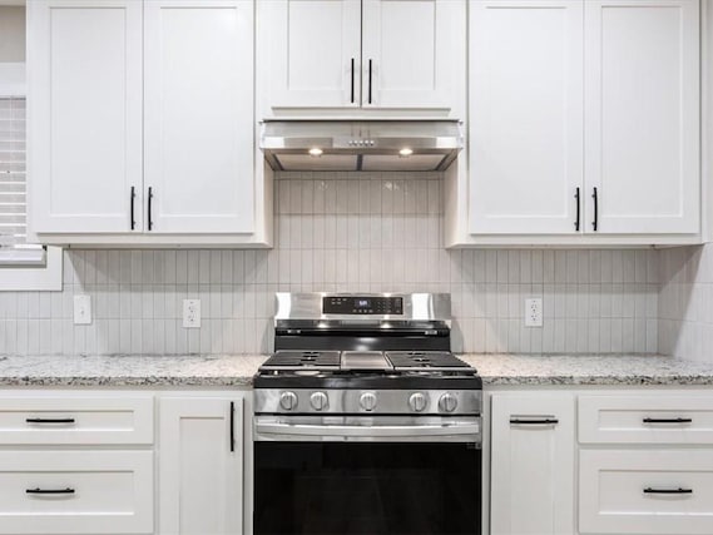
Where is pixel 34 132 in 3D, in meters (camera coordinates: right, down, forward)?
(-1.17, -0.49, 2.12)

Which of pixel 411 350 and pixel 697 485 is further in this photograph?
pixel 411 350

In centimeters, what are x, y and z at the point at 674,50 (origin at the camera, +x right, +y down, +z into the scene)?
(117, -79, 212)

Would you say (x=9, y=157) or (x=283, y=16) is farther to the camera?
(x=9, y=157)

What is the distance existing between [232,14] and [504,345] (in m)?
1.69

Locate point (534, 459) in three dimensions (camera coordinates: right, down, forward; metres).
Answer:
(0.58, 0.63, 1.90)

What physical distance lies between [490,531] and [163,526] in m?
1.07

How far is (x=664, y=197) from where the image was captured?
2130mm

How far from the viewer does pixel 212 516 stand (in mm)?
1897

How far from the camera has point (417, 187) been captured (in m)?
2.49

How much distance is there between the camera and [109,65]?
2124 mm

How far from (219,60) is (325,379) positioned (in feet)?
3.95

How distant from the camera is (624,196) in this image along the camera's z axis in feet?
6.99

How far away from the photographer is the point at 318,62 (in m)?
2.09

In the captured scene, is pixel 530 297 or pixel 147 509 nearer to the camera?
pixel 147 509

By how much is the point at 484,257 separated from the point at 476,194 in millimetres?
434

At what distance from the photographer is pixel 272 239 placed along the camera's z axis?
2444mm

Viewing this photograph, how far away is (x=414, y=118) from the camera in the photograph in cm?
211

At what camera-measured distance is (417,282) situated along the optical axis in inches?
97.5

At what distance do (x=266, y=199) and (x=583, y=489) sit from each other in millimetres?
1500

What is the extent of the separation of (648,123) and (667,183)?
231mm
